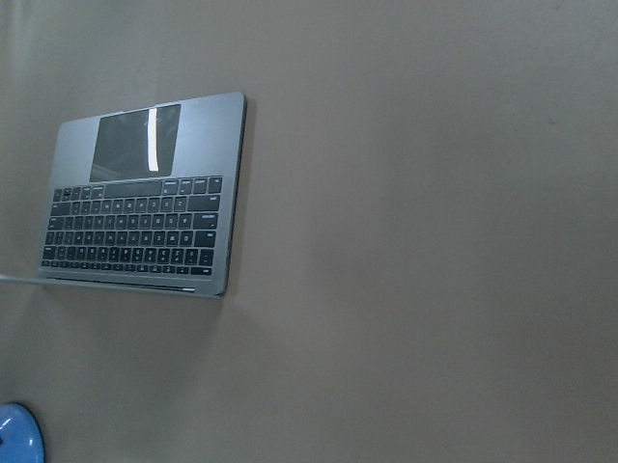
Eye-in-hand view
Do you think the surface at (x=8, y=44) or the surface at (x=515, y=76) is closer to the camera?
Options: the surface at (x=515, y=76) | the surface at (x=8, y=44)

the surface at (x=515, y=76)

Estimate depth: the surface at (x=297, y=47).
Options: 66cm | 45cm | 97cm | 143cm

45cm

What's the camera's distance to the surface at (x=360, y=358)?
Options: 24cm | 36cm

36cm

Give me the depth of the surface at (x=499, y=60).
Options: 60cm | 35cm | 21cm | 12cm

35cm

